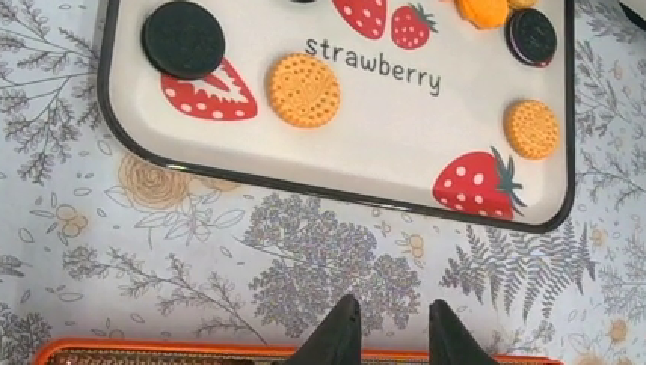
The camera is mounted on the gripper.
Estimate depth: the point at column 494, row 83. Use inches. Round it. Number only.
20
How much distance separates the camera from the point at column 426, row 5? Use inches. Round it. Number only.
19
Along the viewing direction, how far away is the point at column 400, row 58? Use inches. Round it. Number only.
19
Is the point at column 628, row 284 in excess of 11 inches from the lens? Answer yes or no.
yes
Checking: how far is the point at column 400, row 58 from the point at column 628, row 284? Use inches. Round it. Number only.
11
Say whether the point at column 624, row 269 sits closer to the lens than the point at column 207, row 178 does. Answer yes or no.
no
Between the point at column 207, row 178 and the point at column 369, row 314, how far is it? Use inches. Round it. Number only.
5
